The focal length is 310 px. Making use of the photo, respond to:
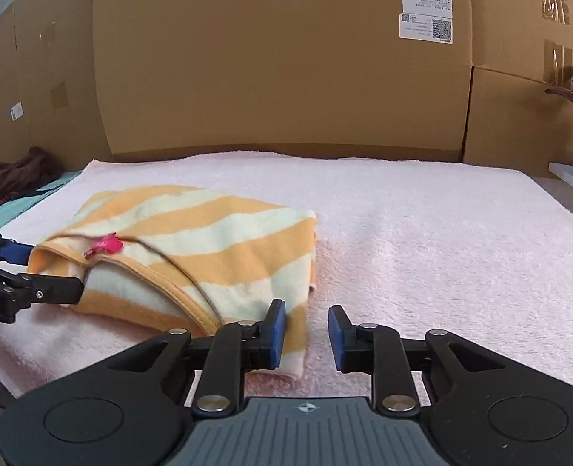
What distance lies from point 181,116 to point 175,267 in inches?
16.60

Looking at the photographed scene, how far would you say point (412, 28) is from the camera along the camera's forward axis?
35.2 centimetres

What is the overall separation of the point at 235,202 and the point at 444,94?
1.195 feet

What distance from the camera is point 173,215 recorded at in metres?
0.209

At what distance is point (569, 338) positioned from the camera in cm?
12.3

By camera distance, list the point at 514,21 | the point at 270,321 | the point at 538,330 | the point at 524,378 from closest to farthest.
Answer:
the point at 524,378 → the point at 270,321 → the point at 538,330 → the point at 514,21

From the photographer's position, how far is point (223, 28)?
0.410m

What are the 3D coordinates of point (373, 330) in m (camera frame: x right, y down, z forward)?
(0.027, 0.030, 0.093)

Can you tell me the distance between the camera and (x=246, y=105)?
474mm

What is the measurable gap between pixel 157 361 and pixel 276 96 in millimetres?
455

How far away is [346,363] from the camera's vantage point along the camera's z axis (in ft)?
0.293

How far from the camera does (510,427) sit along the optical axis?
4.0cm

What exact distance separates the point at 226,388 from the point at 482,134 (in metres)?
0.502

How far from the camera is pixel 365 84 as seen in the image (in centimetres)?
41.6

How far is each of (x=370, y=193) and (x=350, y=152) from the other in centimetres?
17.0

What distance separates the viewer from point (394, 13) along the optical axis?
0.347 meters

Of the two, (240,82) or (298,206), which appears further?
(240,82)

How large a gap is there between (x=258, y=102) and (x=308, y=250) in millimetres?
371

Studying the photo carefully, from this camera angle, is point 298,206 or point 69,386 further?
point 298,206

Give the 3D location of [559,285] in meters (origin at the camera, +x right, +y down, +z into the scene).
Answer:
(0.196, 0.039, 0.164)

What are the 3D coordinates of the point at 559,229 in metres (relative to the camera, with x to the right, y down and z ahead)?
(0.269, -0.004, 0.229)

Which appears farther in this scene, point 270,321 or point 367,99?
point 367,99

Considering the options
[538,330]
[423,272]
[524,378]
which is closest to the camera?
[524,378]
